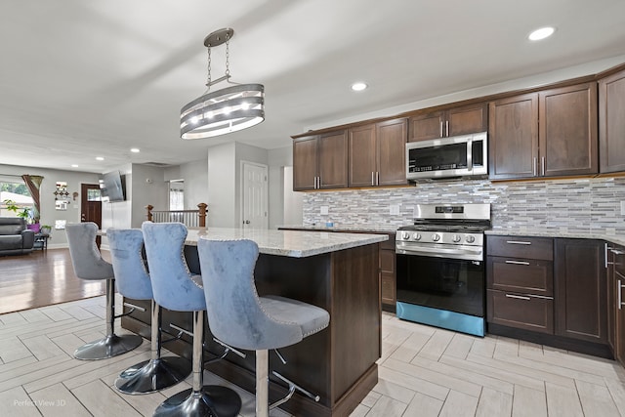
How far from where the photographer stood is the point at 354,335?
5.81 feet

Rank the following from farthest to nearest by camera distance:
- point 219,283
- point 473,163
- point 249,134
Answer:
point 249,134 → point 473,163 → point 219,283

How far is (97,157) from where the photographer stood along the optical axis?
24.5ft

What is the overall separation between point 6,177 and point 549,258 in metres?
12.2

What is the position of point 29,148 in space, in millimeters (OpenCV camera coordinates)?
(-5973, -1259, 6418)

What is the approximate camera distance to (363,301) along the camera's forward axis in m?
1.90

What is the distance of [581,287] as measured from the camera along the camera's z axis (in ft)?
7.93

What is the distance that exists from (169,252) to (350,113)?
335 cm

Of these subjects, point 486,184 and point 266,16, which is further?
point 486,184

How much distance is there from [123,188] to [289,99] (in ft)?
23.1

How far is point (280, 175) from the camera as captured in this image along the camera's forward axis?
6.52 m

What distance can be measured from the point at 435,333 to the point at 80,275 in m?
3.15

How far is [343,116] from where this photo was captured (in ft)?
14.4

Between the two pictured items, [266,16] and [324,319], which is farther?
[266,16]

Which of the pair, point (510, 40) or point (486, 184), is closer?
point (510, 40)

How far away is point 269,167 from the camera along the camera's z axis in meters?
6.58

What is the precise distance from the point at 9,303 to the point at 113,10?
3.83 meters

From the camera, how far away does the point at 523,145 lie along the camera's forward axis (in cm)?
288

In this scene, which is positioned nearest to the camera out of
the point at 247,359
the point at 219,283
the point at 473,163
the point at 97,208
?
the point at 219,283

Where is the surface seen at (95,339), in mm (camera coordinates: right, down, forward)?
(-1922, 1158, 2688)

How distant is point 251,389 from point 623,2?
3474 millimetres

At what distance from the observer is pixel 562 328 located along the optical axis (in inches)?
97.6

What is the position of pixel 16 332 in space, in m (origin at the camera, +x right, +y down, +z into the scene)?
(-2.77, 1.16, 2.84)
